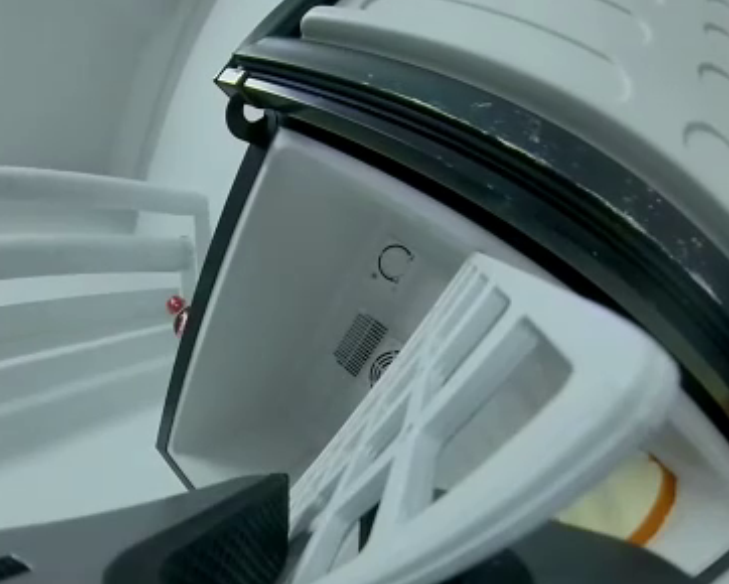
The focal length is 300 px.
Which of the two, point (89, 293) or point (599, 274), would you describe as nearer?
point (599, 274)

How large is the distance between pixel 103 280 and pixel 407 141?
4.064 feet

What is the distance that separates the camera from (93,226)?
1.092 m

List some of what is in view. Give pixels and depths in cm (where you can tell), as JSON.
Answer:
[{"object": "shelf", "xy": [456, 419]}, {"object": "fridge", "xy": [347, 327], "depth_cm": 41.6}]

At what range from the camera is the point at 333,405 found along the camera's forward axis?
0.433m

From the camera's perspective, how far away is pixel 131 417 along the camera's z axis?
0.684 m

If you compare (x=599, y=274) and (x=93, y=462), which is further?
(x=93, y=462)

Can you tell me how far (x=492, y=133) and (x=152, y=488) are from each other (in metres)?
0.915

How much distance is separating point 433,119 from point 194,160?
124.0 cm

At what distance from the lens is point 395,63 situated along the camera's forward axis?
0.119m

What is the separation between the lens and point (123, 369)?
798 mm

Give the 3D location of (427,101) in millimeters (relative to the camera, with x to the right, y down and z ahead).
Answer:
(26, -75, 113)

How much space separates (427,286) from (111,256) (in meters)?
0.987

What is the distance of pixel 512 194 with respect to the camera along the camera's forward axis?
10.9 centimetres

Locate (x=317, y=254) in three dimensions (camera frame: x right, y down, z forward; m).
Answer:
(-0.050, -0.040, 0.321)

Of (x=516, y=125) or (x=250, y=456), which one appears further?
(x=250, y=456)

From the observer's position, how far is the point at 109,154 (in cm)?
132.0

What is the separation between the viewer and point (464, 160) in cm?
11.6
